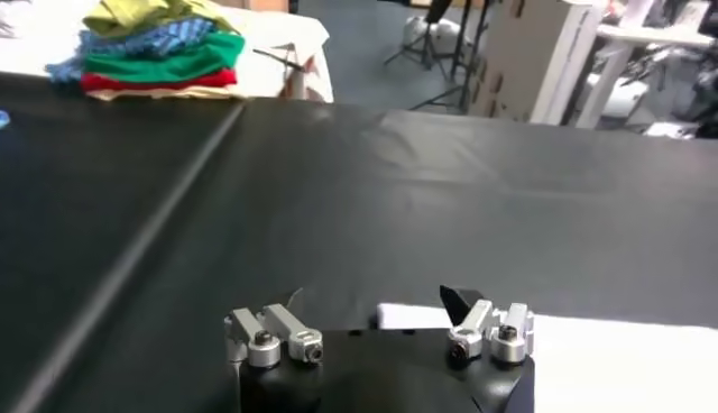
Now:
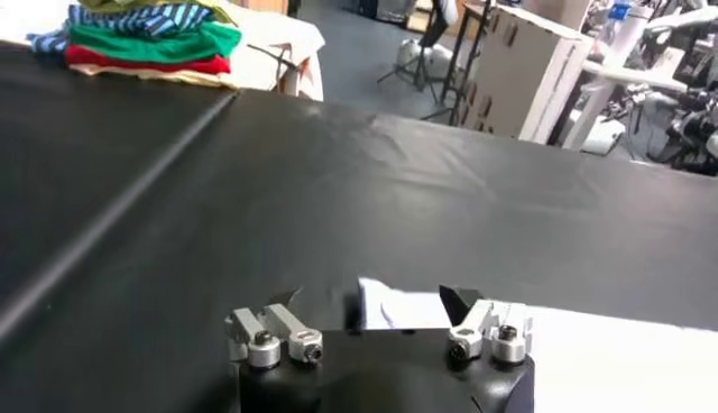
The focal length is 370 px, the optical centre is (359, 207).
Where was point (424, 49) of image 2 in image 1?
[430, 26]
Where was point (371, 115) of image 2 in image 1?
[380, 113]
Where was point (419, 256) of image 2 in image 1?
[434, 257]
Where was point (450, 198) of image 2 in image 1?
[462, 193]
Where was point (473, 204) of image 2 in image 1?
[486, 198]
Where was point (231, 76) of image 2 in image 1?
[239, 87]
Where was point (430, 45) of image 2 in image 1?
[435, 20]
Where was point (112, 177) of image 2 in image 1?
[139, 204]
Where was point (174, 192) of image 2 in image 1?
[197, 213]
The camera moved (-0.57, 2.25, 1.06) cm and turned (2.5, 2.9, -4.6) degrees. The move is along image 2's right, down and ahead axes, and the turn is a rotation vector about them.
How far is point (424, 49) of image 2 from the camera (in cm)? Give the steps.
Match in image 1: (430, 26)
Lens distortion: small
With the camera's turn undone = (430, 26) rotated by (-2.5, -2.9, 4.6) degrees = (423, 52)
Parallax in y = 52 - 49 = 3 px, too small to triangulate
Estimated depth ~ 347.5 cm
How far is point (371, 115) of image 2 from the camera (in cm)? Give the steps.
Match in image 1: (380, 113)
Lens distortion: small
With the camera's turn undone = (380, 113) rotated by (-2.5, -2.9, 4.6) degrees = (368, 131)
Parallax in y = 131 - 115 = 16 px
Pixels from centre = 131 - 207 = -76 px
Depth = (focal length * move down - pixels from centre * move ahead) / parallax = (370 * 2.25 - (-76) * 1.06) / 16 = (832.5 - (-80.56)) / 16 = 913.06 / 16 = 57.1 cm
